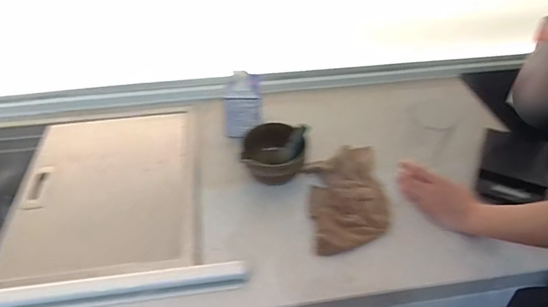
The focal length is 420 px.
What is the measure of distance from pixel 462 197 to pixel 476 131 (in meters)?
0.188

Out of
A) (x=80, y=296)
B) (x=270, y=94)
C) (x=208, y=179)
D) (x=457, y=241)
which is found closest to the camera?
(x=80, y=296)

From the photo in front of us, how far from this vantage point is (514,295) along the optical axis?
63.3 centimetres

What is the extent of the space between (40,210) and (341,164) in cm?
52.1

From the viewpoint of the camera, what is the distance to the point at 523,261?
59.4 centimetres

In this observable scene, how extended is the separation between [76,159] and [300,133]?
17.27 inches

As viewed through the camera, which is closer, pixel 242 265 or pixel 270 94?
pixel 242 265

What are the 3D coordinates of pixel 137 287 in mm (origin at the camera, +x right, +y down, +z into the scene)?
(-193, 189, 590)

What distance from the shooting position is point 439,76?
0.903m

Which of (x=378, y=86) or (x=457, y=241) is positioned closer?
(x=457, y=241)

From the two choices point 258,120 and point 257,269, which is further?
point 258,120

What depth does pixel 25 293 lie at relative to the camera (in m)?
0.582

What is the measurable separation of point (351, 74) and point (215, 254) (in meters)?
0.496

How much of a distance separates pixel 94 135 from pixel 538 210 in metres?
0.780

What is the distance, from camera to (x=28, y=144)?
0.873 m

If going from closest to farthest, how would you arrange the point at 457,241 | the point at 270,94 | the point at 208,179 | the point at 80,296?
the point at 80,296 → the point at 457,241 → the point at 208,179 → the point at 270,94

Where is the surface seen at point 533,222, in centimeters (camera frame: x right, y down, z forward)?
(32.1, 8.6, 51.9)

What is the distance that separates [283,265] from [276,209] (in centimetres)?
10.3

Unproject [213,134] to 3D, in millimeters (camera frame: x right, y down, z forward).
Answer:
(-119, -37, 832)

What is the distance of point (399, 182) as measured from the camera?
0.714 metres

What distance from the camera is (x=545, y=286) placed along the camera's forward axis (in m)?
0.611

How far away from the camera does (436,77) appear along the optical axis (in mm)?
899

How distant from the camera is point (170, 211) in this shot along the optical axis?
72.4 centimetres
